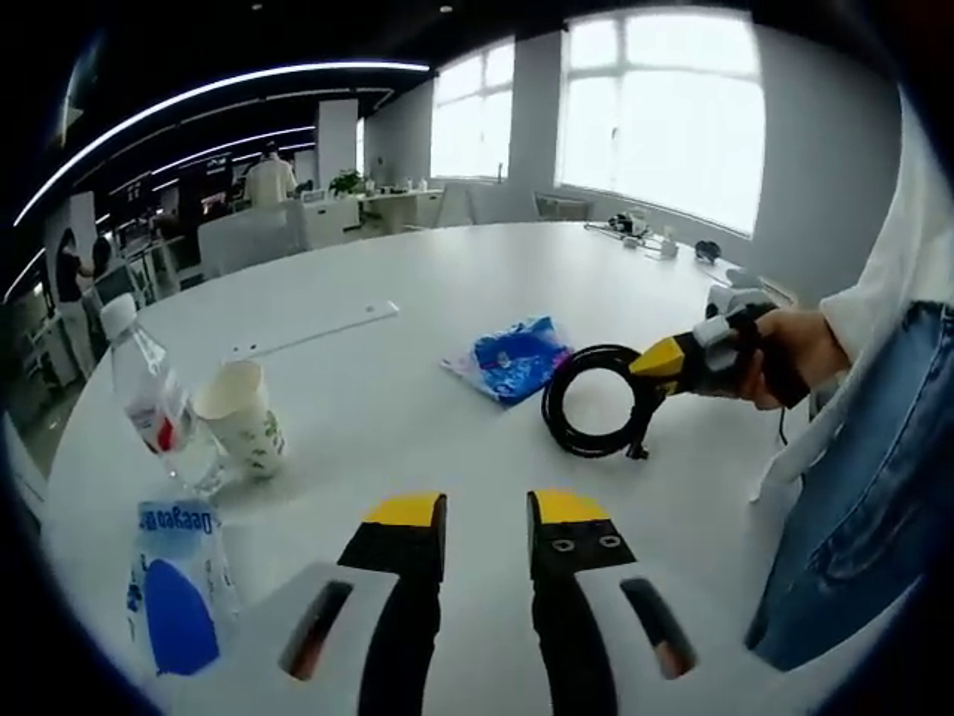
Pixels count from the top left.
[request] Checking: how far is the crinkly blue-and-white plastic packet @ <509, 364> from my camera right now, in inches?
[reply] 13.6
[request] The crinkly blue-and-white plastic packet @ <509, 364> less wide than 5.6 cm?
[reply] Nope.
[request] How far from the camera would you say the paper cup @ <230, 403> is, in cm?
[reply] 16.5
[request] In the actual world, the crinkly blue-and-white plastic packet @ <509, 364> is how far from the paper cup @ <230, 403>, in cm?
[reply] 27.4
